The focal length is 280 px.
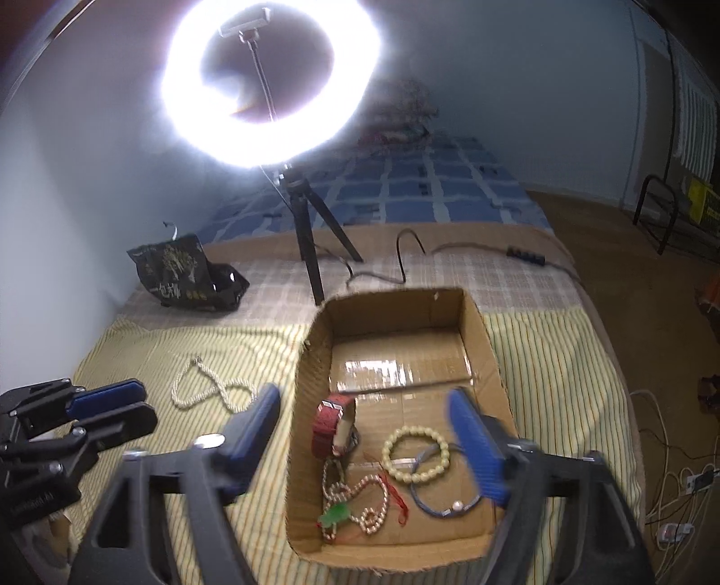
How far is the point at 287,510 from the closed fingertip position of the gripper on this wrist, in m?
0.12

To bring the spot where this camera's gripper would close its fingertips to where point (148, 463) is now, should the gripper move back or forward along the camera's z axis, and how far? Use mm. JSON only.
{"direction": "back", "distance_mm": 70}

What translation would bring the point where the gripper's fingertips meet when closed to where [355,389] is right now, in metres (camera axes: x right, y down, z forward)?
(-0.009, 0.045, 0.159)

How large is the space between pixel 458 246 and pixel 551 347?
24.3cm

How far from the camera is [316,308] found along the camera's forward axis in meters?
0.40

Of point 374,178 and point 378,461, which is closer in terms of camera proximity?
point 378,461

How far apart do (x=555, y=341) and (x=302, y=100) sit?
41.6cm

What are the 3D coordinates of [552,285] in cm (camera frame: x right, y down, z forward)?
(29.1, -4.1, 35.2)

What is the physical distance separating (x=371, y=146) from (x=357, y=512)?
110.9 cm

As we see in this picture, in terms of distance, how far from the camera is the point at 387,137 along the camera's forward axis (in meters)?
0.91

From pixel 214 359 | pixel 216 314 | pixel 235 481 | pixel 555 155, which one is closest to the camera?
pixel 235 481

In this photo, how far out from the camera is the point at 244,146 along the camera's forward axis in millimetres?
283

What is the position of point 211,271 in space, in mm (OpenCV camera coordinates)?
(-227, -62, 370)

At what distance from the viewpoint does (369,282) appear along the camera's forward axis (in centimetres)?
41.9

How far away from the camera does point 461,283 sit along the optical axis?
0.39m

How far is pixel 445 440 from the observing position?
0.24m

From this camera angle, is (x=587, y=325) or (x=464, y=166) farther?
(x=464, y=166)

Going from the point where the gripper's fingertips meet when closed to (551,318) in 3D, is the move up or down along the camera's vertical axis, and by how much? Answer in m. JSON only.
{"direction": "up", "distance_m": 0.029}

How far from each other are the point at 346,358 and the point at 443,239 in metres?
0.29

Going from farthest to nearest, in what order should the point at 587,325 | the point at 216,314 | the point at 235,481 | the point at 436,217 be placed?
the point at 436,217
the point at 216,314
the point at 587,325
the point at 235,481

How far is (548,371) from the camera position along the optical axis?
259 millimetres

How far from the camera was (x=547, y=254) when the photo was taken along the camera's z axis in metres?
0.41

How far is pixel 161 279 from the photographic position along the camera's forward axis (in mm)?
413

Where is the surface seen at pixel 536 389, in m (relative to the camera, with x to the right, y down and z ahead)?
(0.189, 0.082, 0.250)

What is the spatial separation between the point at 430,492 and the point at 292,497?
0.388 ft

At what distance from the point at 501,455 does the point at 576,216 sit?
5.400 feet
